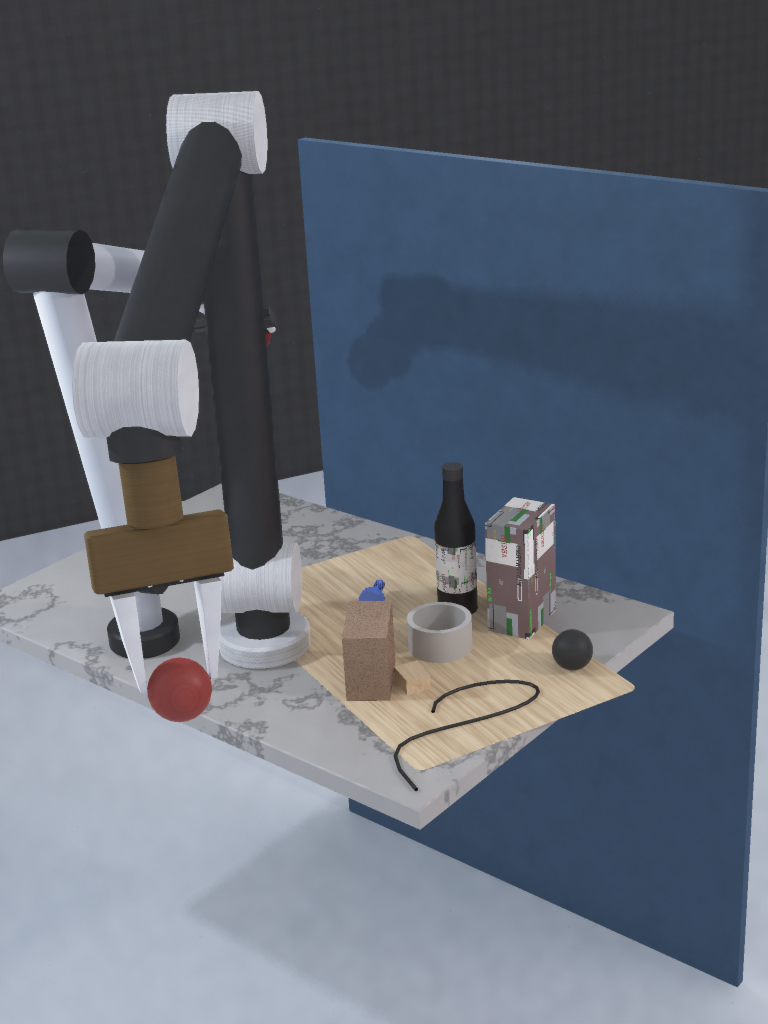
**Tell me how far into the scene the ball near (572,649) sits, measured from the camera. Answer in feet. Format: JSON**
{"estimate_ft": 6.8}

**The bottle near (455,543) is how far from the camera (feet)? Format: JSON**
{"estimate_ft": 7.3}

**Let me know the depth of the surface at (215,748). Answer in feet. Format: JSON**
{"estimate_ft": 11.8}

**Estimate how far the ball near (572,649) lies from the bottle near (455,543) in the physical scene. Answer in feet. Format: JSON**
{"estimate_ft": 0.8}

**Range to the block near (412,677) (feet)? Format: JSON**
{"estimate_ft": 6.8}

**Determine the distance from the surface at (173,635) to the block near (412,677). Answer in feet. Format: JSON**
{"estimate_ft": 1.2}

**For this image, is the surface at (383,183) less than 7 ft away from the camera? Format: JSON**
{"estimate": false}

